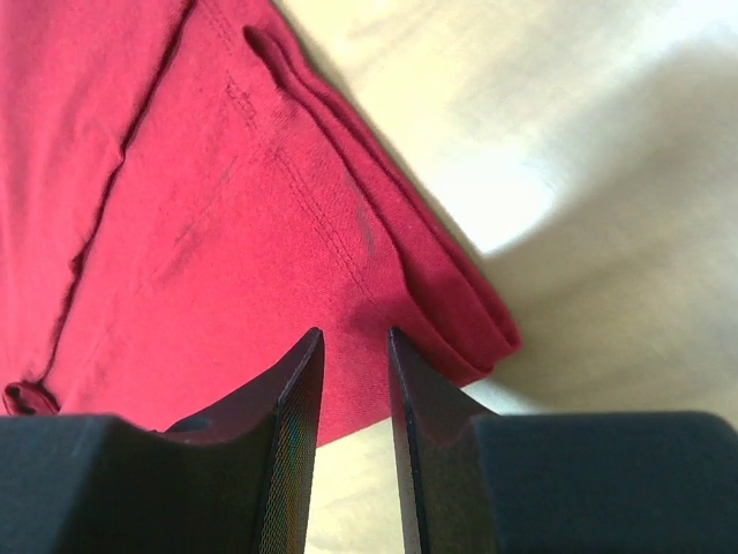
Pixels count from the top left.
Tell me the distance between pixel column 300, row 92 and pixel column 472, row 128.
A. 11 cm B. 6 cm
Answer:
B. 6 cm
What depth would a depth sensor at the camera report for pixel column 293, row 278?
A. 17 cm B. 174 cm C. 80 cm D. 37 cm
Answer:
A. 17 cm
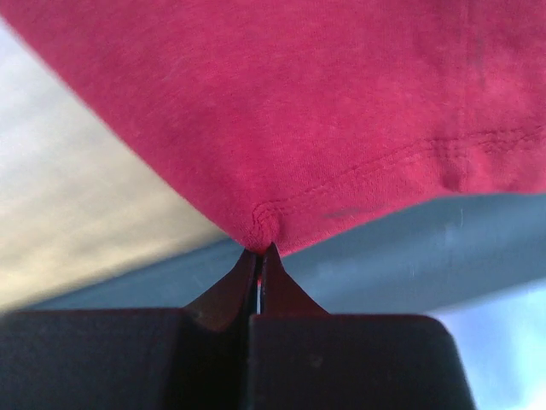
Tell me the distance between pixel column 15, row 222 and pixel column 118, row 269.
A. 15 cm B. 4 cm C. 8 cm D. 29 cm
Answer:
B. 4 cm
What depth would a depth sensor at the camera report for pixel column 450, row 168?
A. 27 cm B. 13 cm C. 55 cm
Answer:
B. 13 cm
